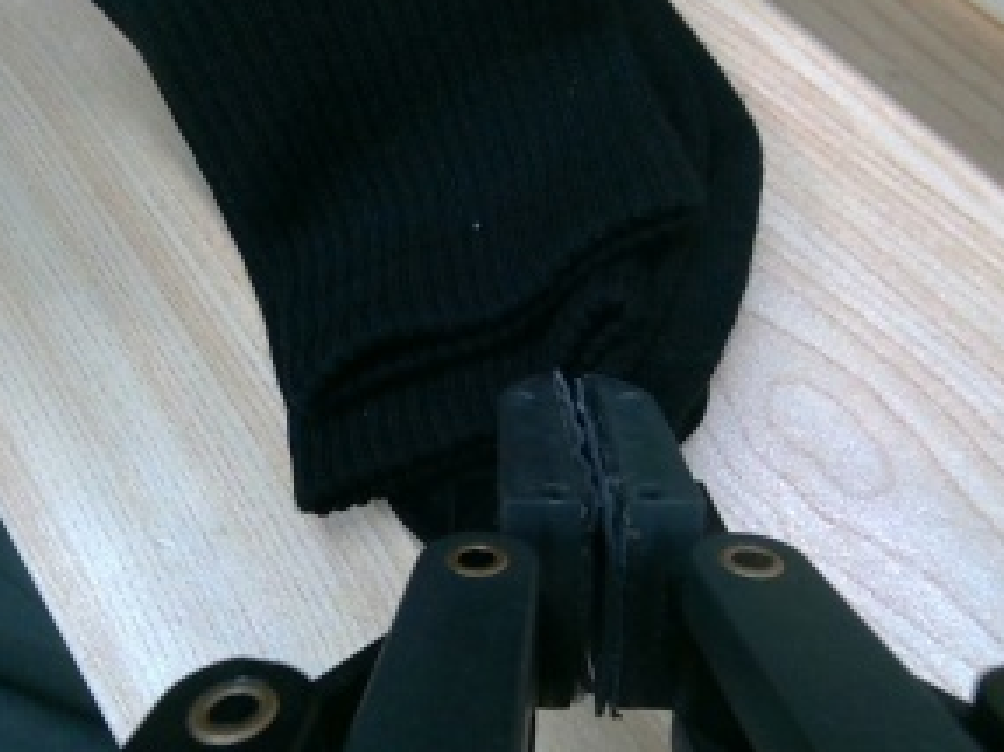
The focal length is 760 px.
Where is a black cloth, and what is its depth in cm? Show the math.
Location: (467, 131)
Endpoints: (245, 261), (711, 61)
Span in the image = √((711 − 245)² + (261 − 61)²) = 507 px
True span ≈ 8.6 cm
Distance from the camera = focal length × true span ÷ span in the image = 760 × 8.6 ÷ 507 = 12.9 cm
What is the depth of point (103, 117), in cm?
17.5
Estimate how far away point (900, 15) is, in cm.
14.6
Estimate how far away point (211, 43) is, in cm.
11.7
